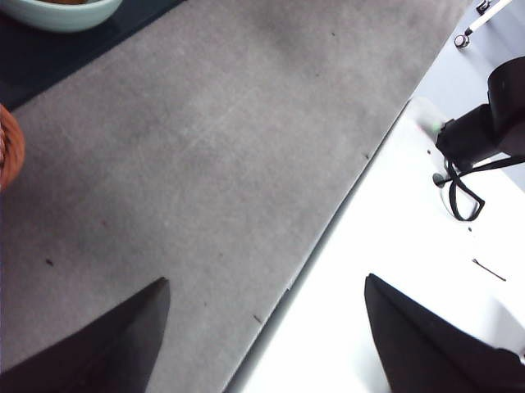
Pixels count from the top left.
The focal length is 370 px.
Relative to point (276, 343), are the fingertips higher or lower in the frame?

The fingertips are higher in the frame.

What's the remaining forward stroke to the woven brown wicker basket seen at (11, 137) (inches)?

I'd say 4.1 in.

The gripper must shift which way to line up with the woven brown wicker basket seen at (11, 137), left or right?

That's left.

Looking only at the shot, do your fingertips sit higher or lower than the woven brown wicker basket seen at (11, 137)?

In the shot, the fingertips appear lower than the woven brown wicker basket seen at (11, 137).

